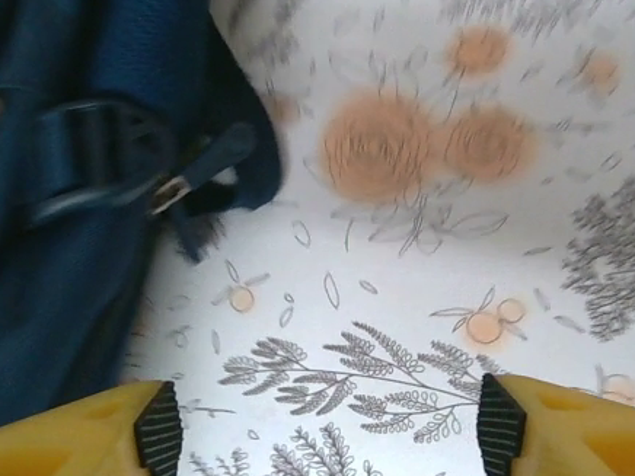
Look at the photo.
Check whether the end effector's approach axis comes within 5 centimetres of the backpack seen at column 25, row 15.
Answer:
No.
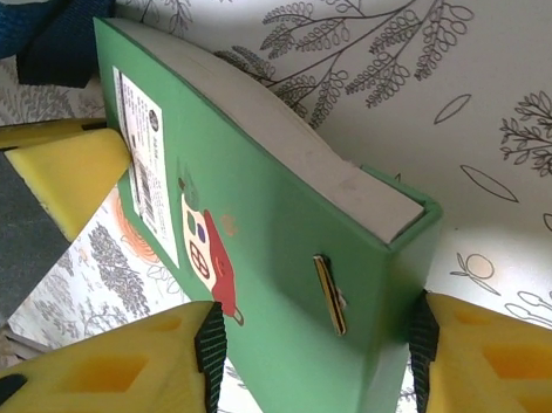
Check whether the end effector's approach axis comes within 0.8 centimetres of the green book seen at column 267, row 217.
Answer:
No.
